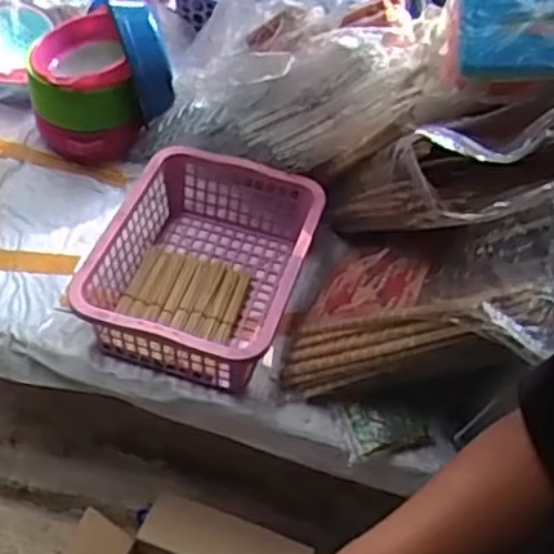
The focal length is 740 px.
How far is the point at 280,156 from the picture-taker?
1281 millimetres

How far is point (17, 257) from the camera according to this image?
1250 millimetres

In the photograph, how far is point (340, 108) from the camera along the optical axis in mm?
1249

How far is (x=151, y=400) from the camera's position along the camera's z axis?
1137mm

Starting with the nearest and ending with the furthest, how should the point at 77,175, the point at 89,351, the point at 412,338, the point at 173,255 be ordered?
1. the point at 412,338
2. the point at 89,351
3. the point at 173,255
4. the point at 77,175

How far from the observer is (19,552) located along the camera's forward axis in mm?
1337

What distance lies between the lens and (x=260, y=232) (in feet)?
4.406

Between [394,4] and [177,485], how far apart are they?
3.193ft

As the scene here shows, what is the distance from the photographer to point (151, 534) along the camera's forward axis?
1223 mm

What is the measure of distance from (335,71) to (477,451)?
857mm

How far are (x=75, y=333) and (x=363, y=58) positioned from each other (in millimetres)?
620

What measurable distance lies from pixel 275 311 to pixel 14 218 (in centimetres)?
53.7

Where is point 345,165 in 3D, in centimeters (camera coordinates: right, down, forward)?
(11.2, -18.1, 121.5)

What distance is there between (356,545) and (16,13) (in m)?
1.296

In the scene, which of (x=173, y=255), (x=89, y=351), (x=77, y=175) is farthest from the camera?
(x=77, y=175)

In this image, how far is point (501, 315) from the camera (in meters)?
0.883

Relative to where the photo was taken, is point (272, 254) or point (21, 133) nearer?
point (272, 254)

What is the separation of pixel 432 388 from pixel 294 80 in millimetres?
542

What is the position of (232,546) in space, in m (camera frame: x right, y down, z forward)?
(-0.074, 0.450, 1.227)

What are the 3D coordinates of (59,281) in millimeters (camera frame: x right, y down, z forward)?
(-363, 7, 1232)

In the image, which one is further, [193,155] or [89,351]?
[193,155]

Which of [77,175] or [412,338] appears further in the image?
[77,175]

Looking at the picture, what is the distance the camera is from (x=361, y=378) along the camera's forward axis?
105.8 cm
